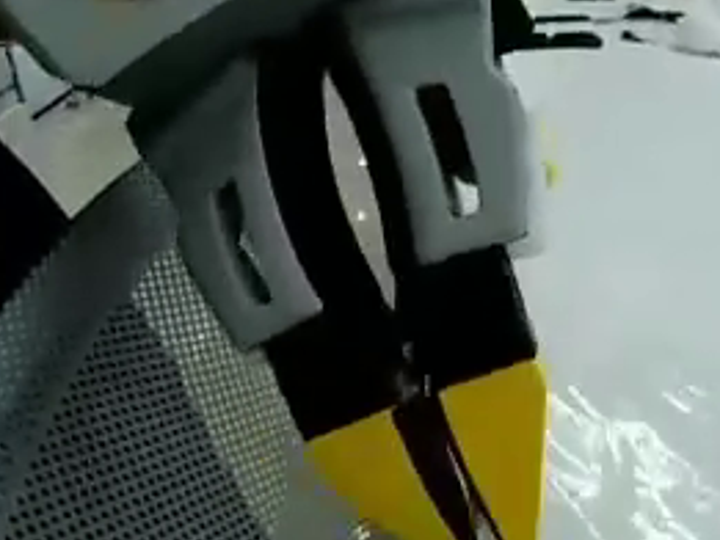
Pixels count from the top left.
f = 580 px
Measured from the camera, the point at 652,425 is 0.24 m away.
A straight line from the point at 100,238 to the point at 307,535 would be 0.14 m long.
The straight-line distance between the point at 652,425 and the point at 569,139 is 0.35 m.
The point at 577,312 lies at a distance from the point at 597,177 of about 0.18 m.
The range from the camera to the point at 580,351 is 0.29 m.
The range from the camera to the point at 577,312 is 0.32 m.
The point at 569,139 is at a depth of 0.52 m.
